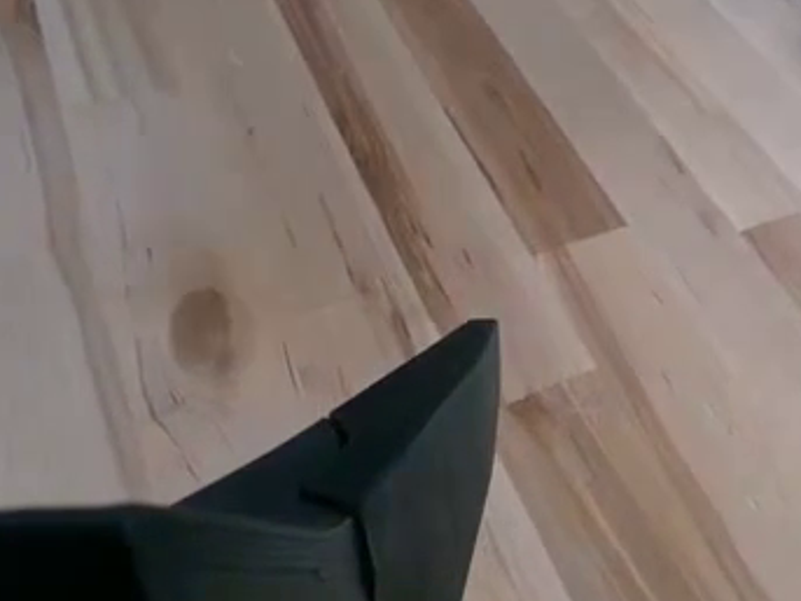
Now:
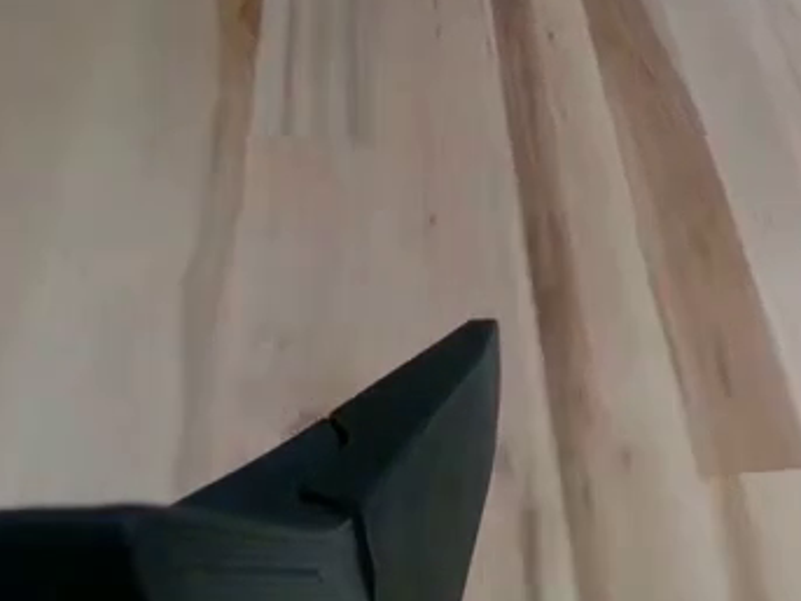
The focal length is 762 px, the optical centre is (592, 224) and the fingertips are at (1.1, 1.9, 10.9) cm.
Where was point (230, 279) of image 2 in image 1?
[85, 218]
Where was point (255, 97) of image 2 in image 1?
[55, 76]
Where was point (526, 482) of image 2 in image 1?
[387, 294]
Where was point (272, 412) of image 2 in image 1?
[160, 307]
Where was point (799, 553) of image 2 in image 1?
[627, 286]
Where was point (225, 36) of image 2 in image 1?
[8, 37]
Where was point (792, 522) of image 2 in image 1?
[617, 269]
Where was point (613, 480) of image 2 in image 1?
[459, 274]
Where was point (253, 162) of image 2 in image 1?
[72, 127]
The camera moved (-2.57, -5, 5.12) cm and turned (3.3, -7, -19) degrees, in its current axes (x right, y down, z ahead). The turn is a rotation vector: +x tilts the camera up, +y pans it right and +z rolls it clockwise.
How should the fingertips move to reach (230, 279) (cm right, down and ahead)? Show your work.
Same point in image 1: (85, 218)
Lens distortion: small
Without the rotation = (85, 218) rotated by (-3.3, 7, 19) degrees = (230, 122)
Parallax in y = 122 − 279 = -157 px
Pixels from centre = 122 − 224 = -102 px
Depth = (focal length × move down − pixels from centre × move ahead) ÷ parallax = (762 × (-5) − (-102) × 5.12) ÷ (-157) = (-3810 − (-522.24)) ÷ (-157) = -3287.76 ÷ (-157) = 20.9 cm
Right of the camera = (x − centre x) × depth ÷ focal length = (230 − 592) × 20.9 ÷ 762 = -9.9 cm
Down from the camera = (y − centre y) × depth ÷ focal length = (279 − 224) × 20.9 ÷ 762 = 1.5 cm
Offset = (right, down, depth) − fingertips = (-9.9, 1.5, 20.9) − (1.1, 1.9, 10.9) = (-11.0, -0.4, 10.0) cm
Would closing now pinch that exact spot? no
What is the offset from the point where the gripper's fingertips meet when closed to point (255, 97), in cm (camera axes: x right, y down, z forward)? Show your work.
Same point in image 1: (55, 76)
Lens distortion: small
Without the rotation = (55, 76) rotated by (-3.3, 7, 19) degrees = (251, -9)
Parallax in y = -9 − 97 = -106 px
Pixels from centre = -9 − 224 = -233 px
Depth = (focal length × move down − pixels from centre × move ahead) ÷ parallax = (762 × (-5) − (-233) × 5.12) ÷ (-106) = (-3810 − (-1192.96)) ÷ (-106) = -2617.04 ÷ (-106) = 24.7 cm
Right of the camera = (x − centre x) × depth ÷ focal length = (255 − 592) × 24.7 ÷ 762 = -10.9 cm
Down from the camera = (y − centre y) × depth ÷ focal length = (97 − 224) × 24.7 ÷ 762 = -4.1 cm
Offset = (right, down, depth) − fingertips = (-10.9, -4.1, 24.7) − (1.1, 1.9, 10.9) = (-12.0, -6.0, 13.8) cm
Would closing now pinch that exact spot? no
